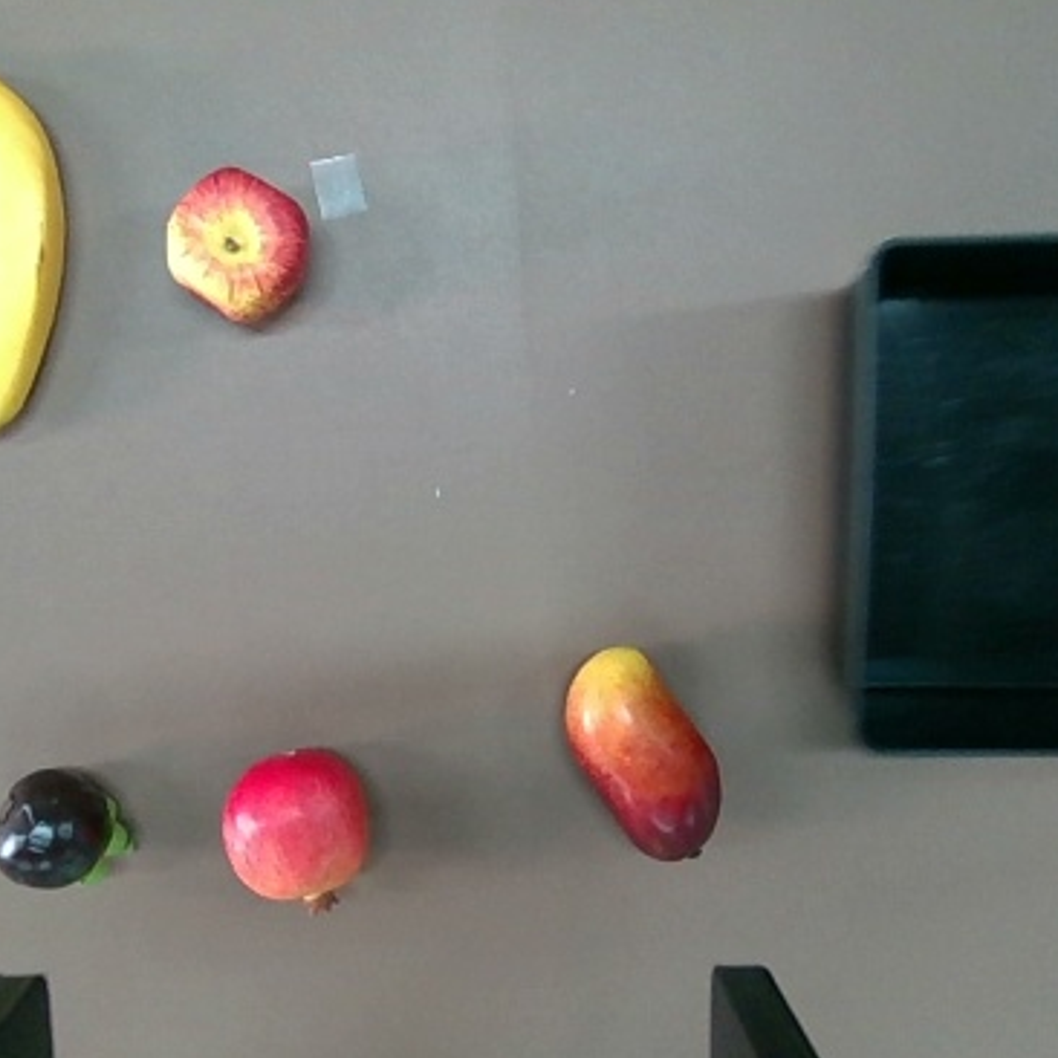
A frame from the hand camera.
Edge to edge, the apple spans 7 cm.
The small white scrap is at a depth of 58 cm.
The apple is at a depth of 53 cm.
